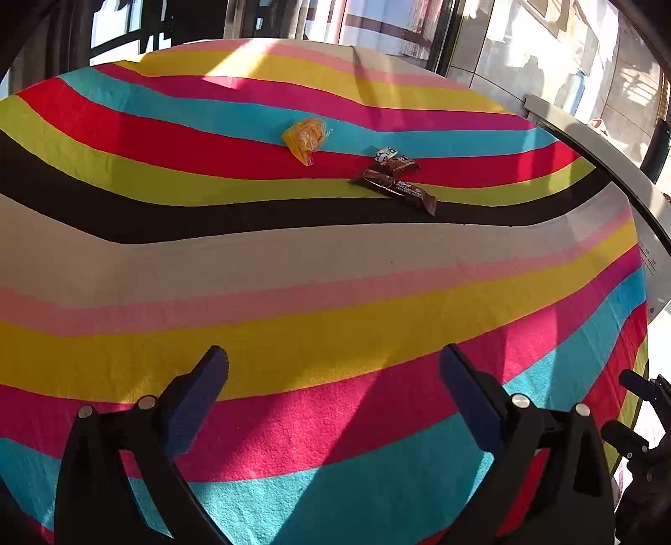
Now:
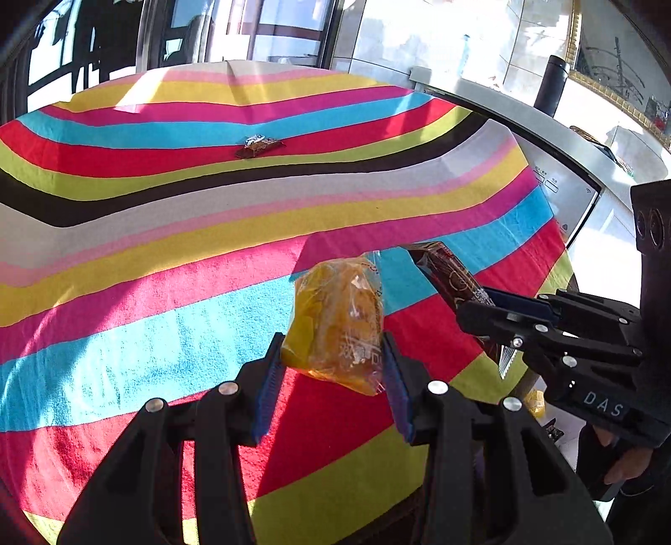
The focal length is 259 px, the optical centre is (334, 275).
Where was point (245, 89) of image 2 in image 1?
[373, 86]
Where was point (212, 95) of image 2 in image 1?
[334, 84]
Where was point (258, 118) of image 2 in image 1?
[386, 125]
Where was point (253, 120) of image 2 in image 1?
[380, 127]
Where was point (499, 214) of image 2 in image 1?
[607, 291]
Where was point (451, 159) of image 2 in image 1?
[574, 220]
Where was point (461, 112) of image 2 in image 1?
[585, 165]
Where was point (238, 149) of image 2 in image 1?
[368, 162]
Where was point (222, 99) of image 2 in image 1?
[346, 93]
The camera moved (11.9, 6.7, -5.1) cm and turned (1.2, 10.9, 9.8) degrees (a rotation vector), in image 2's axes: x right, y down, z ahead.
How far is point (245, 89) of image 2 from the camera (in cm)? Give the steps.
Same point in image 1: (373, 86)
Lens distortion: too large to triangulate
Depth ≈ 38.3 cm
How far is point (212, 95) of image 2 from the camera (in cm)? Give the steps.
Same point in image 1: (334, 84)
Lens distortion: too large to triangulate
Depth ≈ 35.5 cm
